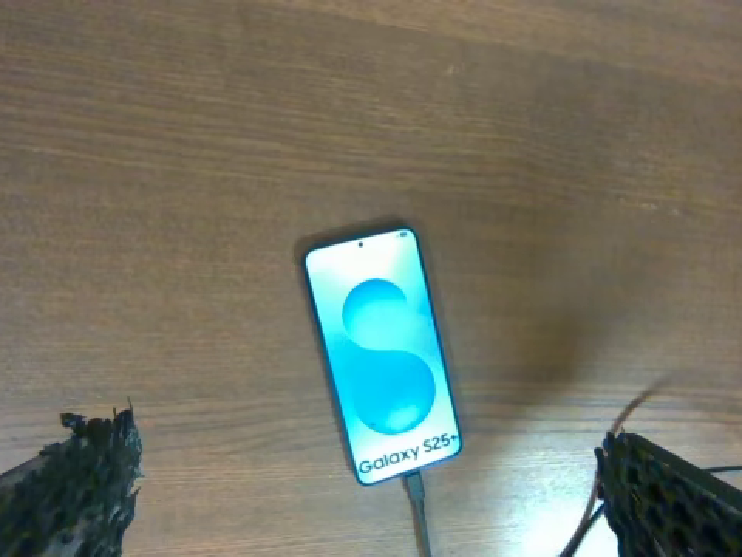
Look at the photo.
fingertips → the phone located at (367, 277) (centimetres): 22.3
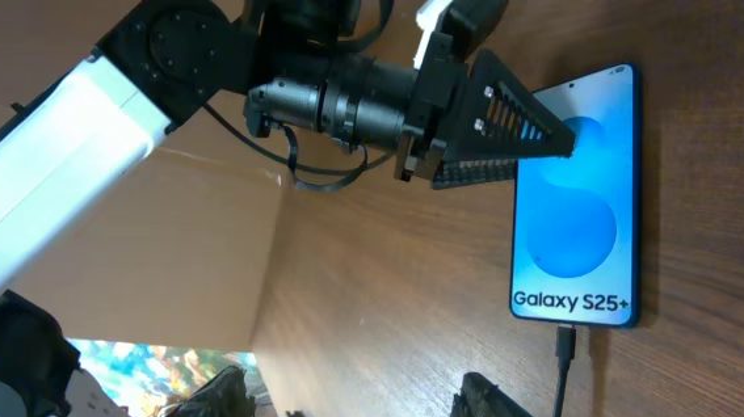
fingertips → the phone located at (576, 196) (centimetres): 23.1
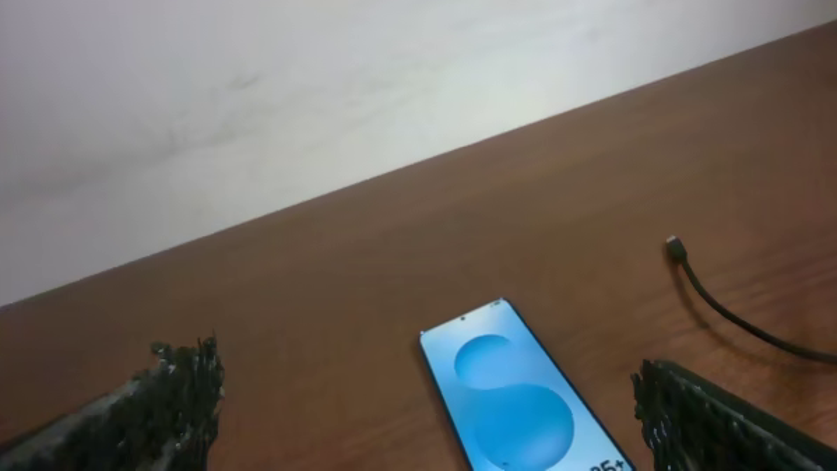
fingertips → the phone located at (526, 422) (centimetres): 19.7
